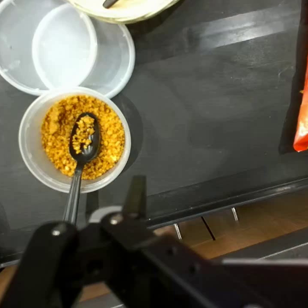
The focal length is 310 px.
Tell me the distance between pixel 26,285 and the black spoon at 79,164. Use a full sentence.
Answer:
From pixel 26,285 to the black spoon at 79,164 it is 287mm.
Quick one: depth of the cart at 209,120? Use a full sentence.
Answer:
Seen from the camera, the cart at 209,120 lies at a depth of 395mm.
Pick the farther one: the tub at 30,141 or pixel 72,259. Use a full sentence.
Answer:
Comparing pixel 72,259 and the tub at 30,141, the more distant object is the tub at 30,141.
